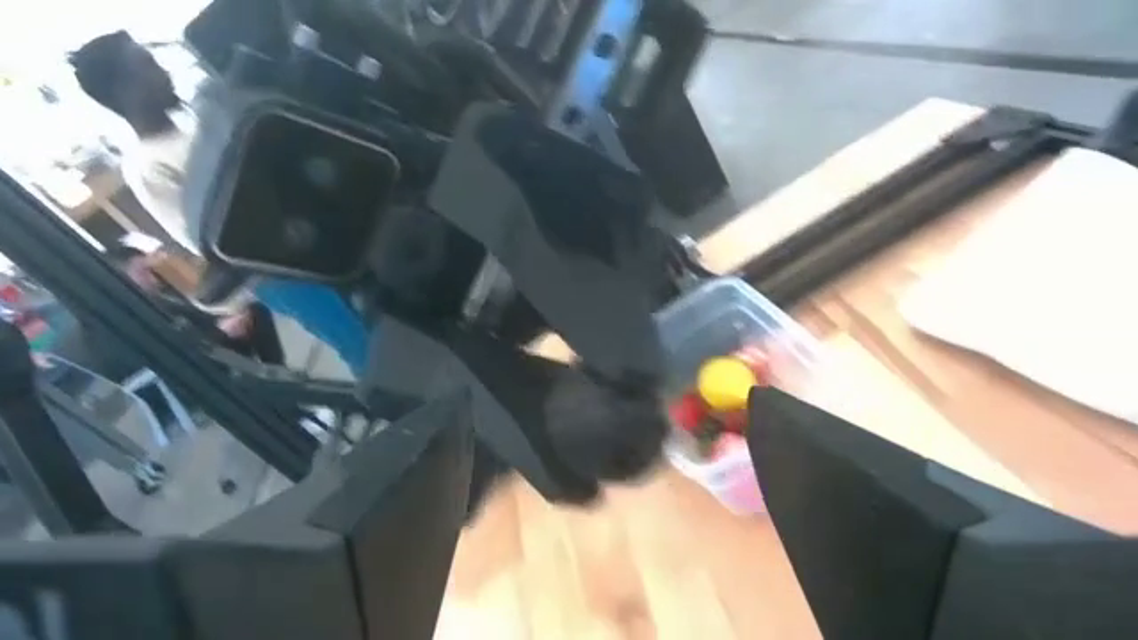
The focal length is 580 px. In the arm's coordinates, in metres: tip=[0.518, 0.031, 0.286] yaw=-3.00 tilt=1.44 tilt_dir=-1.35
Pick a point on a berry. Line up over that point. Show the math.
Berry: at (596, 427)
Where the gripper would land: (626, 416)
Offset right in the image ~ -0.006 m
Offset up in the image ~ 0.000 m
Image right, in the arm's axes = (cos(yaw), sin(yaw)) = (cos(-3.00), sin(-3.00)) = (-0.990, -0.141)
Image up, in the arm's axes = (-sin(yaw), cos(yaw)) = (0.141, -0.990)
Move = offset right * image right + offset up * image up = -0.006 * (-0.990, -0.141) + 0.000 * (0.141, -0.990) = (0.006, 0.001) m
Goal = tip + move = (0.518, 0.031) + (0.006, 0.001) = (0.524, 0.032) m
Distance to move = sqrt(0.006**2 + 0.001**2) = 0.006 m
Lined up already (within 0.02 m)? 0.006 < 0.02, so yes
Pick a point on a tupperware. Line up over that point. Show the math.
Tupperware: at (729, 338)
Where the gripper would land: (626, 416)
Offset right in the image ~ 0.005 m
Offset up in the image ~ 0.359 m
Image right, in the arm's axes = (cos(yaw), sin(yaw)) = (cos(-3.00), sin(-3.00)) = (-0.990, -0.141)
Image up, in the arm's axes = (-sin(yaw), cos(yaw)) = (0.141, -0.990)
Move = offset right * image right + offset up * image up = 0.005 * (-0.990, -0.141) + 0.359 * (0.141, -0.990) = (0.046, -0.356) m
Goal = tip + move = (0.518, 0.031) + (0.046, -0.356) = (0.564, -0.325) m
Distance to move = sqrt(0.046**2 + (-0.356)**2) = 0.359 m
Lined up already (within 0.02 m)? 0.359 >= 0.02, so no
